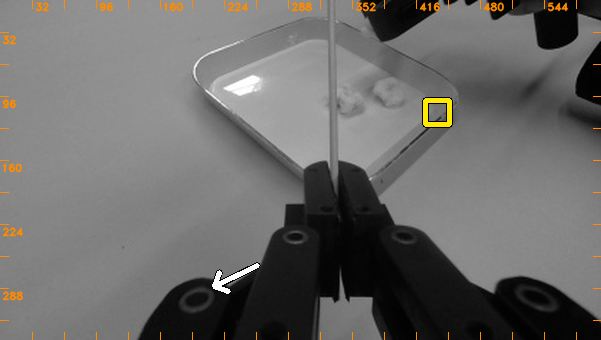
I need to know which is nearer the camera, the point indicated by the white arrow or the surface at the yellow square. the point indicated by the white arrow
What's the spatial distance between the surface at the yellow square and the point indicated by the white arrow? about 21.9 centimetres
